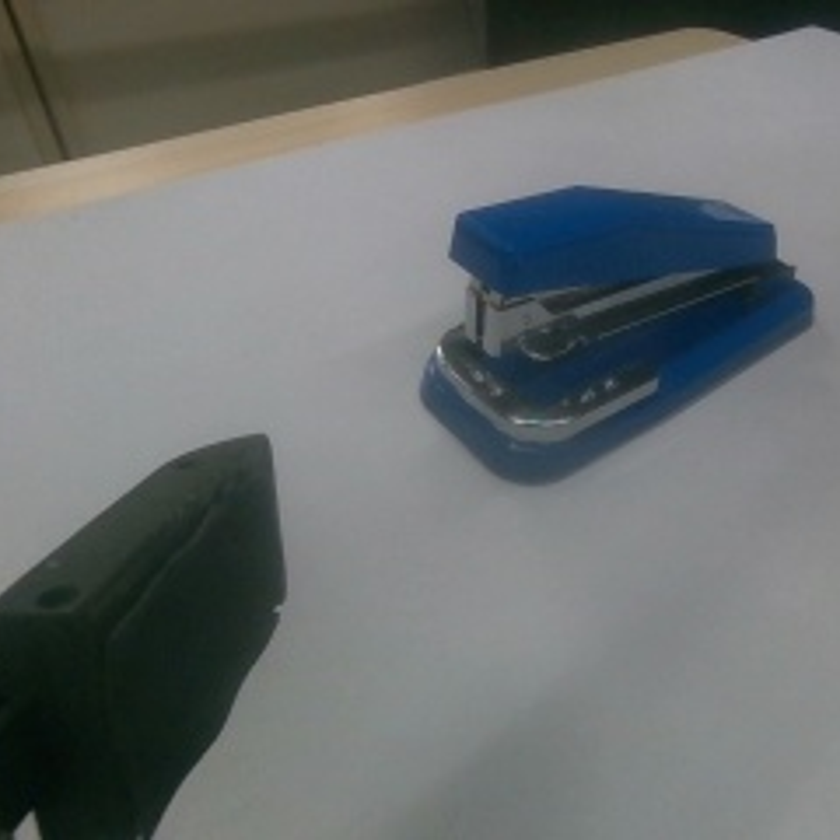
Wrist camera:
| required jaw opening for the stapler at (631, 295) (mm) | 71 |
